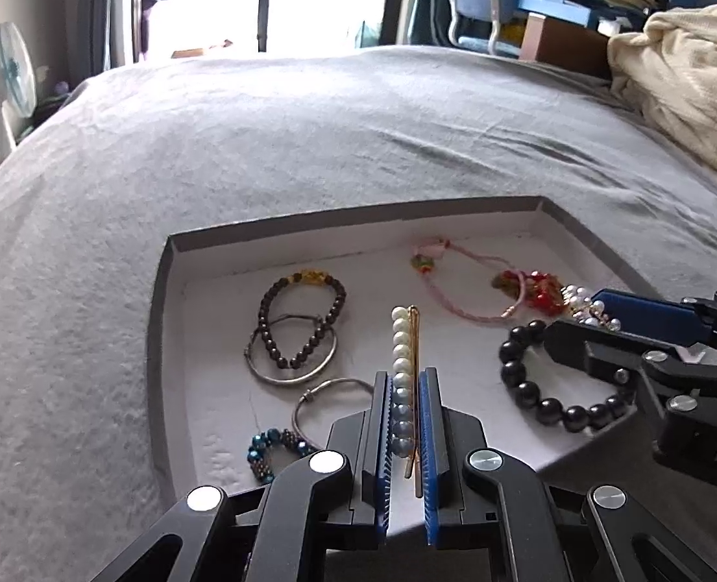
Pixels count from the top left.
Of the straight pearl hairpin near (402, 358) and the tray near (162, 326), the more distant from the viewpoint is the tray.
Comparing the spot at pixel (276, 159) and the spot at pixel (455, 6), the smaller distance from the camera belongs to the spot at pixel (276, 159).
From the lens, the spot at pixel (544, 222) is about 0.307m away.
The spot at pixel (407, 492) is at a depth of 0.153m.
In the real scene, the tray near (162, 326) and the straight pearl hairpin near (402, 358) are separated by 0.127m, point to point.
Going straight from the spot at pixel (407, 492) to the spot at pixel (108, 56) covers 2.520m.
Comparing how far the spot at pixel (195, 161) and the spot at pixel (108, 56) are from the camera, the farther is the spot at pixel (108, 56).
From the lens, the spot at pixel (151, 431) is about 0.127m away.
